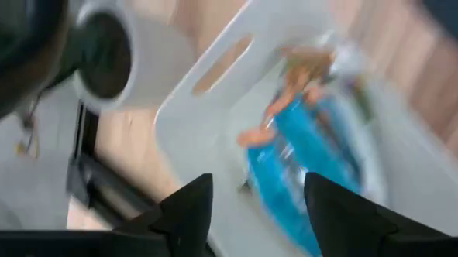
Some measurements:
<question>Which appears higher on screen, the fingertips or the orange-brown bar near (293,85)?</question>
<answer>the orange-brown bar near (293,85)</answer>
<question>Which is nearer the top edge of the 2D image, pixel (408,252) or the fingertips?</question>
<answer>the fingertips</answer>
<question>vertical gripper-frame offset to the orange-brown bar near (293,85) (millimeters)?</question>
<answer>up: 32mm</answer>
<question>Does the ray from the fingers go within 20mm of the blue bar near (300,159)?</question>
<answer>no</answer>
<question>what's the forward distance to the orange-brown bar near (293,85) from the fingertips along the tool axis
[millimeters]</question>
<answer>87mm</answer>
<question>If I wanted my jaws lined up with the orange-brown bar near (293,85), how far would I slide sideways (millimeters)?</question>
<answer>right: 30mm</answer>
